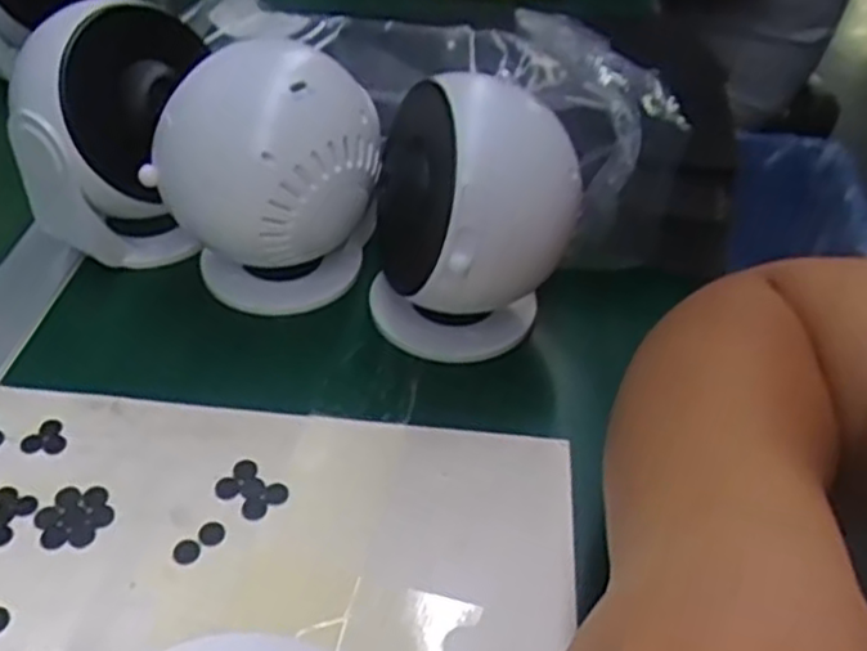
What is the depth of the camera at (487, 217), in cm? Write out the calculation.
Endpoints: (475, 72), (475, 362)
Real size ≈ 13.6 cm
Size in the image = 362 − 72 = 290 px
Focal length ≈ 850 px
Depth = focal length × real size ÷ size in the image = 850 × 13.6 ÷ 290 = 39.9 cm
